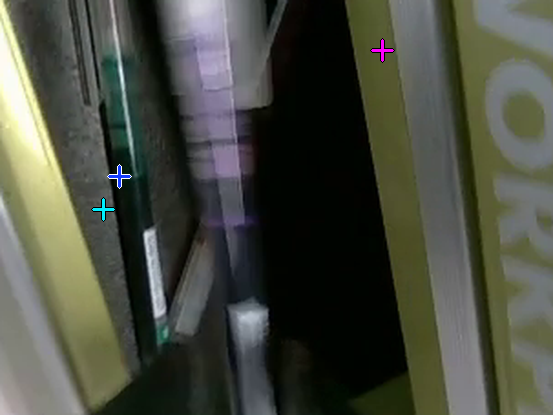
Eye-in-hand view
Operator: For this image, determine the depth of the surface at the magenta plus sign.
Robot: 16.7 cm
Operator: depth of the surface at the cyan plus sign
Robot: 25.1 cm
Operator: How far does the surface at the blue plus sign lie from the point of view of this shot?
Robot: 23.2 cm
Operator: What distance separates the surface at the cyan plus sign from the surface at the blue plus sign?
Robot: 2.4 cm
